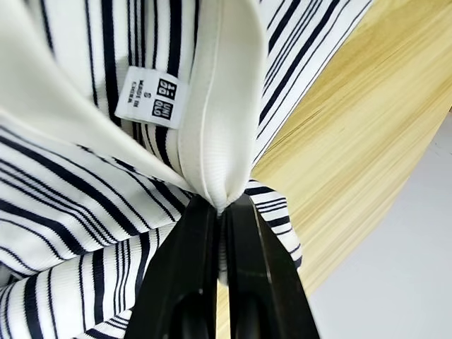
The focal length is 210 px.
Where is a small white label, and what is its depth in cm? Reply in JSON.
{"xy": [152, 94], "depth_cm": 7.8}
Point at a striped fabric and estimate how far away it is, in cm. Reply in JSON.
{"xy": [85, 220], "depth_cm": 8.4}
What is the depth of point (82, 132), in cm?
7.0
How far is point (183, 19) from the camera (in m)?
0.073
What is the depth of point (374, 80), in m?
0.185
